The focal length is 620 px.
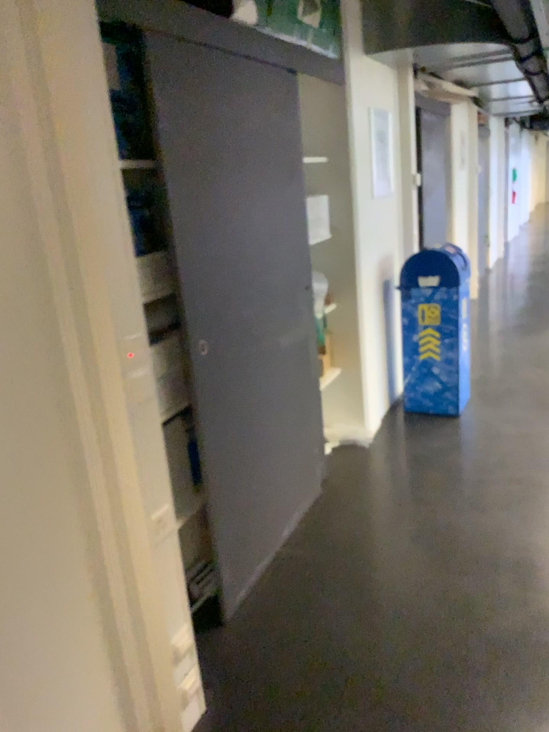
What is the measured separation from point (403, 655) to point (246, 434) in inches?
37.4

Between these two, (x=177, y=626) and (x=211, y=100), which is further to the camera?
(x=211, y=100)

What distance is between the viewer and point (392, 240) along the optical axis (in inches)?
160

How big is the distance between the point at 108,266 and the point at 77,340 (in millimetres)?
193

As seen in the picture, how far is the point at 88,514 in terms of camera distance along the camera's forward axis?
1559 millimetres

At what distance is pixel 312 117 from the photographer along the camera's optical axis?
3244 millimetres

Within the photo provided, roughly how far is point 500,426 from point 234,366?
214cm

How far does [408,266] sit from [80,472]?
9.37 ft

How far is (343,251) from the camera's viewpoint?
341 cm

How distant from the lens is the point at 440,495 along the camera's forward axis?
304cm

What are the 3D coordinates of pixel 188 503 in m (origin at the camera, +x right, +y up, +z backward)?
(-0.33, -0.56, -2.39)

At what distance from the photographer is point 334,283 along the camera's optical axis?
11.2ft

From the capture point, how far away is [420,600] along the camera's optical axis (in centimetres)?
231

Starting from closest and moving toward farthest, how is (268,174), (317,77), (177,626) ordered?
1. (177,626)
2. (268,174)
3. (317,77)

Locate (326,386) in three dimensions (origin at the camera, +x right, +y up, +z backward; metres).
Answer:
(0.30, -0.16, -3.49)

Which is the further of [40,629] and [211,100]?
[211,100]

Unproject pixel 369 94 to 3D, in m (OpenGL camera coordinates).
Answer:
(0.57, 1.57, -3.69)

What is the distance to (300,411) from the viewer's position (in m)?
2.97

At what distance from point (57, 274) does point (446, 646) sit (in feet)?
5.65

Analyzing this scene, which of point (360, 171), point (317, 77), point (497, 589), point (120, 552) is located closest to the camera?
point (120, 552)

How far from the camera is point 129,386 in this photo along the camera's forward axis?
1.55 meters

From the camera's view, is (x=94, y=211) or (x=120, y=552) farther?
(x=120, y=552)

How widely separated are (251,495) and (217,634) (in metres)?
0.53
